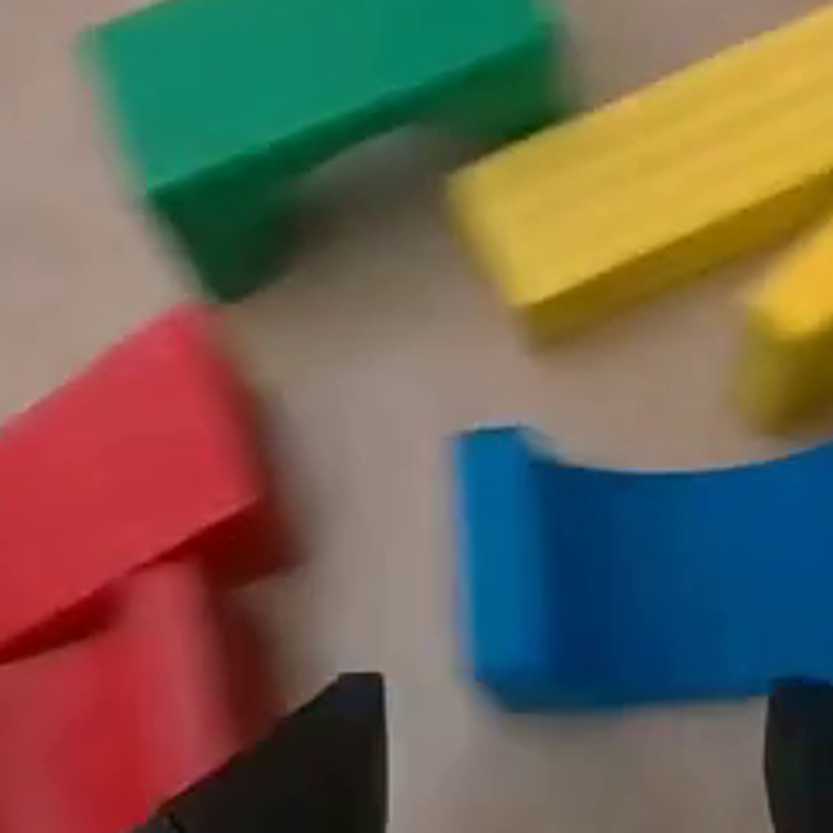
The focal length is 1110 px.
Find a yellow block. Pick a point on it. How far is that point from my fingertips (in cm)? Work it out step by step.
Where the fingertips would meet: at (586, 740), depth: about 11.0 cm
Yellow block: at (667, 179), depth: about 15.2 cm
Ahead = object depth - fingertip depth = 15.2 - 11.0 = 4.2 cm
Right of the fingertips: about 1.5 cm
Down from the fingertips: about -7.0 cm
Distance = sqrt(ahead^2 + right^2 + down^2) = sqrt(4.2^2 + 1.5^2 + (-7.0)^2) = 8.3 cm
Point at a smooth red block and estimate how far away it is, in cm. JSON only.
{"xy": [114, 483], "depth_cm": 14.1}
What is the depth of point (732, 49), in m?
0.156
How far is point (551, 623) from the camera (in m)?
0.124
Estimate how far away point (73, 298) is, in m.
0.171
